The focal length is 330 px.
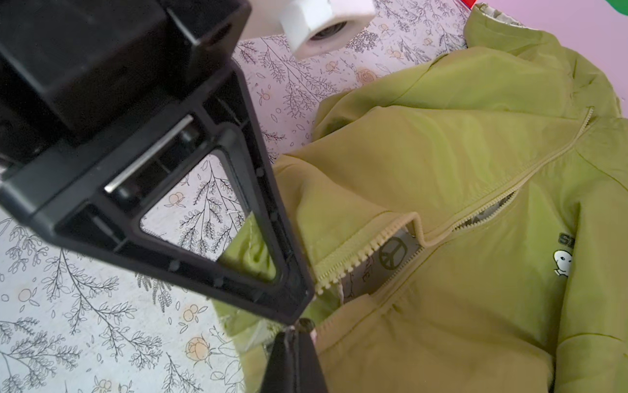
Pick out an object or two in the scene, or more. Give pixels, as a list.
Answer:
- jacket [465,337]

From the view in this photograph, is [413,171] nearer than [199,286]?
No

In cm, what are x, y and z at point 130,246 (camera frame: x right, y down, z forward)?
(-4.6, 1.2, 8.0)

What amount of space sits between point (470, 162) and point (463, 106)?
0.08 meters

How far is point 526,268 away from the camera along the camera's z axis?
14.57 inches

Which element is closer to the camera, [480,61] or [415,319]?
[415,319]

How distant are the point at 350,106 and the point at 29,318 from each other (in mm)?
333

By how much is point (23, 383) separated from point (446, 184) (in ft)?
1.24

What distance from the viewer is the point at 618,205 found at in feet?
1.18

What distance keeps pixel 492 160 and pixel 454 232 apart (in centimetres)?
7.8

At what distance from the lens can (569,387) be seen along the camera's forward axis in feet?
0.98

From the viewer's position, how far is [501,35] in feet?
1.40

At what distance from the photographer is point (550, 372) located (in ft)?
1.00

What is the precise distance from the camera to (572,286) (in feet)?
1.10

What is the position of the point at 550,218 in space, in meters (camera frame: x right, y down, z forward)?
(0.256, 0.020, 0.378)

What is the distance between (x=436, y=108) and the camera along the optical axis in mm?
368

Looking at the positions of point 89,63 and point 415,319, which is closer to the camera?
point 89,63

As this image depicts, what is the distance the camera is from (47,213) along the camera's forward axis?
67mm
